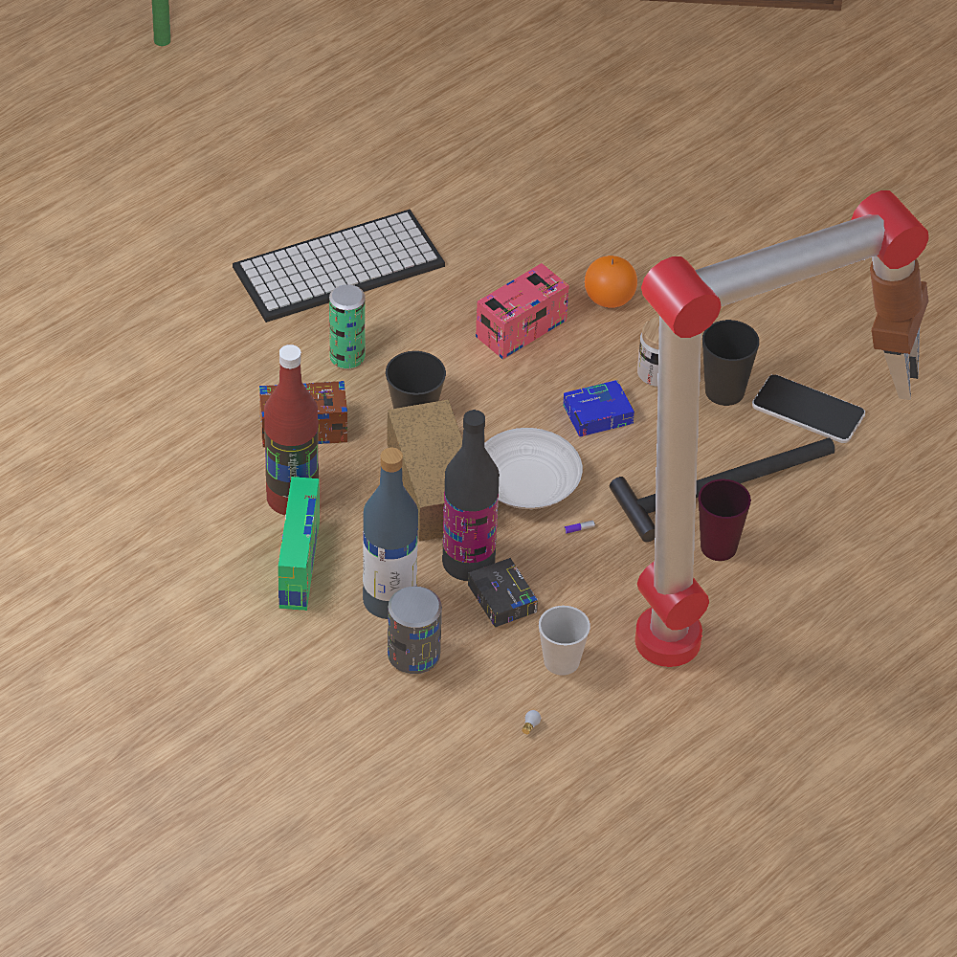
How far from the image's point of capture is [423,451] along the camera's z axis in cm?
503.4

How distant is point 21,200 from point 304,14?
629 mm

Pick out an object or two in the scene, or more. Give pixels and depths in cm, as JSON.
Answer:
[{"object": "cup", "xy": [722, 518], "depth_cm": 492.2}, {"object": "box", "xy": [425, 457], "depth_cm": 502.5}]

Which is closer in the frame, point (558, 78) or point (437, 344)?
point (437, 344)

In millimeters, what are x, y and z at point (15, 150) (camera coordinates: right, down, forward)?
(-737, -522, 5545)

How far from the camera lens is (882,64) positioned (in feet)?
18.841

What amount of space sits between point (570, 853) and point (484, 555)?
0.496 metres

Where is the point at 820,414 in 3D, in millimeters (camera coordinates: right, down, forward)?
(510, -95, 5196)

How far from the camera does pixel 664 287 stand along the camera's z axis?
434.2 centimetres

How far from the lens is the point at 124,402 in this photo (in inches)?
204.11

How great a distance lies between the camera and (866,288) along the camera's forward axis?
5.390 m

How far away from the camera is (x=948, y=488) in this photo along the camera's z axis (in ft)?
16.780

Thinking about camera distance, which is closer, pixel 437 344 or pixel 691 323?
pixel 691 323

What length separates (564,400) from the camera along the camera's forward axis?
5.193 metres

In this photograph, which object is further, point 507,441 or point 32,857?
point 507,441

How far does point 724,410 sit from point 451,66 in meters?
0.866

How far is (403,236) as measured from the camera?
17.761 ft

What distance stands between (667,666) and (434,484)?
1.415ft
